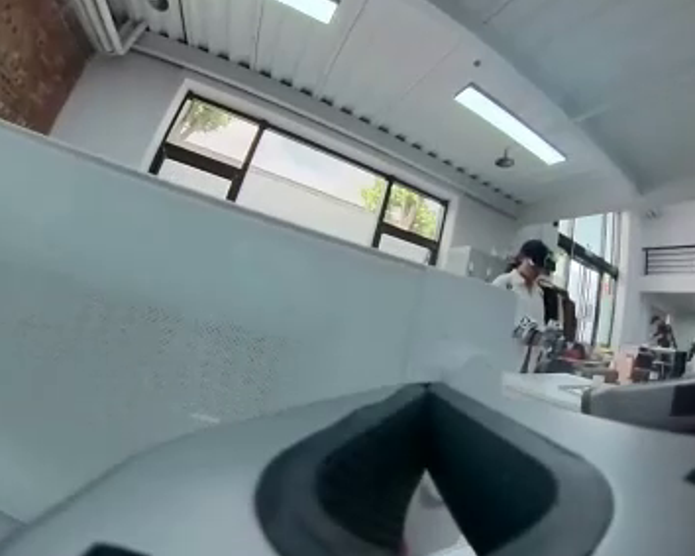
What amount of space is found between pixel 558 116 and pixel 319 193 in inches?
100.38

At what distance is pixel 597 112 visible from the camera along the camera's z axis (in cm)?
151.2

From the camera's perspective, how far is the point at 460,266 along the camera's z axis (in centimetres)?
322.5

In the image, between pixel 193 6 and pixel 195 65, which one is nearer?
pixel 193 6

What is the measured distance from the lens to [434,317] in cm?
20.4

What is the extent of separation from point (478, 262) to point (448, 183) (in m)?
1.13

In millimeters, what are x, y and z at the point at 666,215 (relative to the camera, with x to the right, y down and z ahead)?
(6556, -1160, 3837)

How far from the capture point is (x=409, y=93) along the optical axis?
7.719 ft

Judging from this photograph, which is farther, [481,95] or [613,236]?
[613,236]

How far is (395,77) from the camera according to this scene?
220.9 centimetres

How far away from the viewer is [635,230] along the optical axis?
14.475 ft

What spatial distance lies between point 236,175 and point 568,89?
3196 millimetres

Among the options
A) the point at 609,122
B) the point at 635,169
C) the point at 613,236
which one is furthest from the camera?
the point at 613,236

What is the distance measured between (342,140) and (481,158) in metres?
1.64

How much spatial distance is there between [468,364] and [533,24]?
2198mm

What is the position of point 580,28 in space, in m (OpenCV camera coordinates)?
(1.361, -1.556, 1.073)

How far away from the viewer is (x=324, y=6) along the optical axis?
1329 millimetres

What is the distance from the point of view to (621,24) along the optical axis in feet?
2.92

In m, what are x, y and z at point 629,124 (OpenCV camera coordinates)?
(2.321, -1.278, 1.563)

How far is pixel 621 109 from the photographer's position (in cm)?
146.4

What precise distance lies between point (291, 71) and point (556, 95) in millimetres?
2404

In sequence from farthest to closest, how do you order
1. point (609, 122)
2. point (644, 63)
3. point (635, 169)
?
point (635, 169), point (609, 122), point (644, 63)

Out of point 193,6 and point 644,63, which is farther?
point 193,6
